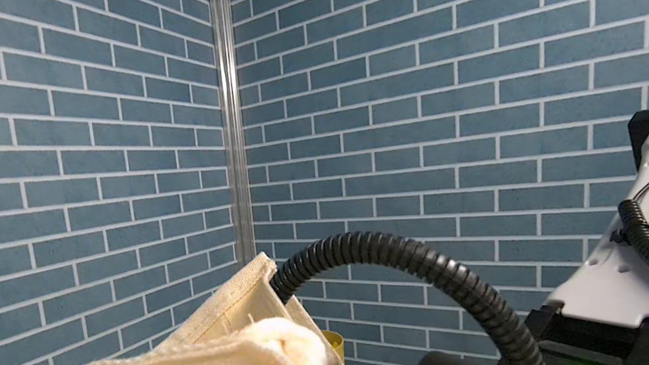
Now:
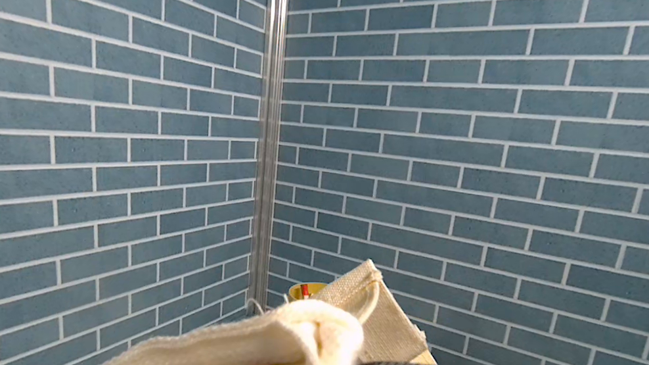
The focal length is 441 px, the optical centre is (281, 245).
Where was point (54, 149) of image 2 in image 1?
[33, 255]
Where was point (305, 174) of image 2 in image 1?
[280, 229]
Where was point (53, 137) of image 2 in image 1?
[31, 245]
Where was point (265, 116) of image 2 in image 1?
[233, 182]
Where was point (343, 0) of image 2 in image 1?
[285, 68]
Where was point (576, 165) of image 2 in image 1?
[523, 173]
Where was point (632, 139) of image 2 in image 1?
[567, 141]
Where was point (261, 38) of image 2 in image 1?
[217, 114]
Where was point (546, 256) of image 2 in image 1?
[517, 263]
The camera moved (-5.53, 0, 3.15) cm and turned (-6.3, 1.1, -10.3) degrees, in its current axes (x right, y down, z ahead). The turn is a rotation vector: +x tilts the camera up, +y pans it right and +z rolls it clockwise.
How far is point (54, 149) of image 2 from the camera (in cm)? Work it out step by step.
In image 1: (33, 255)
Lens distortion: small
With the camera's turn undone = (33, 255) rotated by (6.3, -1.1, 10.3) degrees = (26, 160)
Disparity in x = 26 - 54 = -28 px
Pixels from centre = 26 - 281 = -255 px
Depth = (focal length * move right - pixels from centre * move ahead) / disparity = (441 * (-5.53) - (-255) * 3.15) / (-28) = (-2438.73 - (-803.25)) / (-28) = -1635.48 / (-28) = 58.4 cm
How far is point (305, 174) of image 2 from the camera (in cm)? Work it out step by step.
In image 1: (280, 229)
Lens distortion: small
With the camera's turn undone = (280, 229) rotated by (6.3, -1.1, 10.3) degrees = (279, 180)
Disparity in x = 279 - 305 = -26 px
Pixels from centre = 279 - 281 = -2 px
Depth = (focal length * move right - pixels from centre * move ahead) / disparity = (441 * (-5.53) - (-2) * 3.15) / (-26) = (-2438.73 - (-6.3)) / (-26) = -2432.43 / (-26) = 93.6 cm
